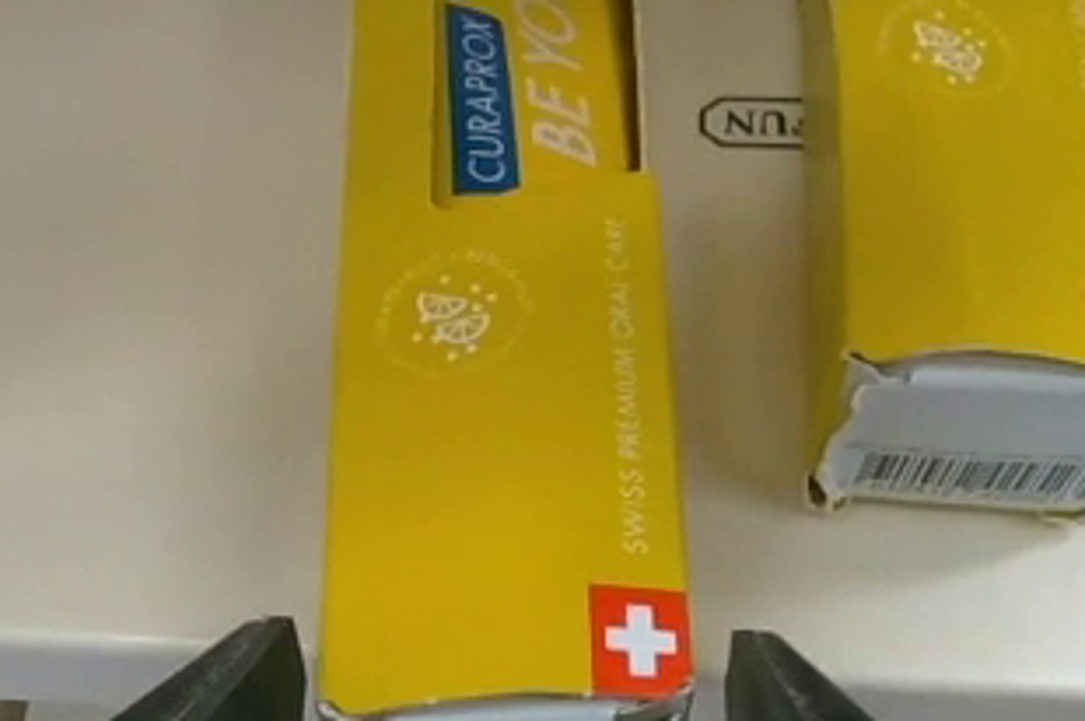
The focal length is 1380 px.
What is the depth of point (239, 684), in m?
0.127
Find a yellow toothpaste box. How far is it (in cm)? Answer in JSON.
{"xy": [505, 582], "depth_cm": 13.3}
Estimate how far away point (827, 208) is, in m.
0.161
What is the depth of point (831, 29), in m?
0.161
